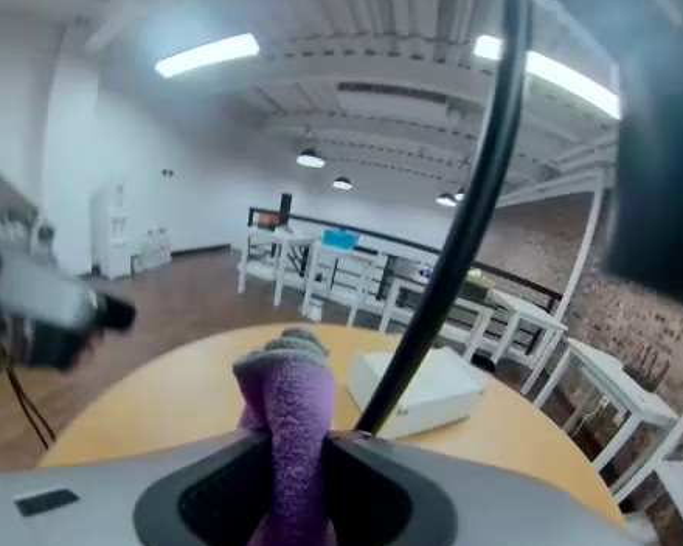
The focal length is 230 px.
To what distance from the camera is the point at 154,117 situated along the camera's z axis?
2.317 metres

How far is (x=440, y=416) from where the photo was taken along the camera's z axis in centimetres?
36.0

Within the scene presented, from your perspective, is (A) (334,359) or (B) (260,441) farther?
(A) (334,359)

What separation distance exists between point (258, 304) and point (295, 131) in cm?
388.8

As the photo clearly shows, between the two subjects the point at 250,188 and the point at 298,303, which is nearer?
the point at 298,303

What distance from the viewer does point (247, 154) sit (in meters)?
4.410

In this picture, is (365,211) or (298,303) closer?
(298,303)

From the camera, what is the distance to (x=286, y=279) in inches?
122.09

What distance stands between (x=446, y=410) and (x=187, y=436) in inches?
16.68

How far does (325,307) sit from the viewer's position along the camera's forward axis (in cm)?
271.5

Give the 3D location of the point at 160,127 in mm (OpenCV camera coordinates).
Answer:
(-2392, -2176, 2470)

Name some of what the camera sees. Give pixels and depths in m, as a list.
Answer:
- stem (452, 264): 0.082 m
- cloth (289, 388): 0.089 m

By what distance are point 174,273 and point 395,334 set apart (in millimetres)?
2904

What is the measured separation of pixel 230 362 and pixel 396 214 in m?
5.601

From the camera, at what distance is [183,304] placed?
1.939m

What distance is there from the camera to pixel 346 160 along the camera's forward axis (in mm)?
5433

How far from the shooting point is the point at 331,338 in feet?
1.985

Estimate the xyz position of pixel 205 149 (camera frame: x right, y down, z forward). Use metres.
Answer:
(-2.189, -2.191, 3.385)
